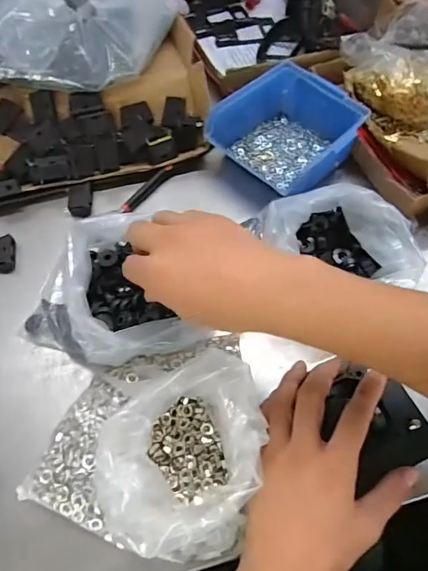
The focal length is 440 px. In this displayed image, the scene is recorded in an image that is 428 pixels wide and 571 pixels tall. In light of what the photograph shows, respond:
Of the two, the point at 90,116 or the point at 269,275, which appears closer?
the point at 269,275

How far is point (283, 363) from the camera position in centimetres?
39.6

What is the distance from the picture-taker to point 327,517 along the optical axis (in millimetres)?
283

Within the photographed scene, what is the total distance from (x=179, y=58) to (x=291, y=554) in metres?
0.49

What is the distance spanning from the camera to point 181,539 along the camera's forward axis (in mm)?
287

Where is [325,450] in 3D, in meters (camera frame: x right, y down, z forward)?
(0.077, 0.114, 0.304)

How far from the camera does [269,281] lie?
0.27 m

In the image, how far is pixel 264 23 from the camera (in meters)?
0.64

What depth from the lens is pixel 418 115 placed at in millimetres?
509

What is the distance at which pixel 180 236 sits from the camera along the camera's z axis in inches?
11.61

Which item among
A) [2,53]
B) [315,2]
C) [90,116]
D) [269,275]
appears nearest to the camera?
[269,275]

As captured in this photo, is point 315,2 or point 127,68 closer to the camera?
point 127,68

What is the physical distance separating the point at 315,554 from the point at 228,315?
15.9 cm

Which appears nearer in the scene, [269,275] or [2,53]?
[269,275]

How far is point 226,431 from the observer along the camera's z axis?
12.55 inches

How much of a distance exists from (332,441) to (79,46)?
0.43 m

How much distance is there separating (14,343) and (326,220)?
1.065 feet

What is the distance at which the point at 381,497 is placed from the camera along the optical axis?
0.31 metres

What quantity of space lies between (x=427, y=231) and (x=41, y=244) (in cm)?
41.0

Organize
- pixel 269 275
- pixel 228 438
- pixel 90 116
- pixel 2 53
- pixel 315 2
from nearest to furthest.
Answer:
pixel 269 275 → pixel 228 438 → pixel 2 53 → pixel 90 116 → pixel 315 2

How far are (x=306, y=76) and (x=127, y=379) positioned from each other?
0.38m

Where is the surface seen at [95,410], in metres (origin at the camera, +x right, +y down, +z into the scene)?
(-0.096, 0.100, 0.354)

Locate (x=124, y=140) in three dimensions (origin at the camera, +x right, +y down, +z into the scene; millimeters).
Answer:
(-96, -157, 475)
